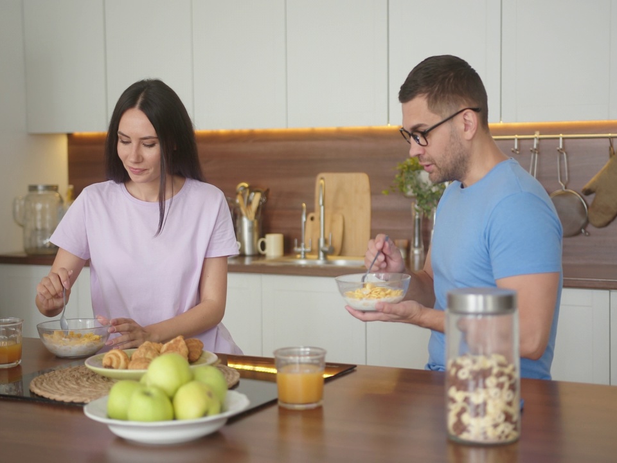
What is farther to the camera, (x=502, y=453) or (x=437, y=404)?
(x=437, y=404)

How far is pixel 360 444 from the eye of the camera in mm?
1200

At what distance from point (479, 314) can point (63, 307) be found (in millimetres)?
1213

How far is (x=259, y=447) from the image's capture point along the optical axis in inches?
47.3

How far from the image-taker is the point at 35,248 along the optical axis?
4031mm

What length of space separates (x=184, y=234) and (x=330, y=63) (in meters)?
1.55

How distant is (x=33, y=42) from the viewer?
13.5ft

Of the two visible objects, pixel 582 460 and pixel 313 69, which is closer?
pixel 582 460

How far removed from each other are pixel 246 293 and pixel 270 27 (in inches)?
47.1

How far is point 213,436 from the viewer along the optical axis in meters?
1.26

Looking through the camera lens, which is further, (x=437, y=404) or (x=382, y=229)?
(x=382, y=229)

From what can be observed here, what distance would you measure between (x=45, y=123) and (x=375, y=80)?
1.77 meters

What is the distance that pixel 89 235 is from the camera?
225 centimetres

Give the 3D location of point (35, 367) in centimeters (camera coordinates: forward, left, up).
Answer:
(179, 60, -30)

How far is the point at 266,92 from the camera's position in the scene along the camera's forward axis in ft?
12.0

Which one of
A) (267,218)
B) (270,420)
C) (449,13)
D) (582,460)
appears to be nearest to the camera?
(582,460)

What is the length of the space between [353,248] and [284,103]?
2.52ft

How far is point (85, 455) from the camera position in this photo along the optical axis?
119 cm

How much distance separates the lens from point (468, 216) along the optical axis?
1.88 m

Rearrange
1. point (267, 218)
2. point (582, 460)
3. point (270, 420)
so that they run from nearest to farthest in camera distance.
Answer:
point (582, 460) < point (270, 420) < point (267, 218)

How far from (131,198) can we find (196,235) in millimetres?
216

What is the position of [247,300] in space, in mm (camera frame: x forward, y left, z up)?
(3527, 268, -302)

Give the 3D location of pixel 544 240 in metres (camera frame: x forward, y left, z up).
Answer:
(1.69, -0.50, -0.02)
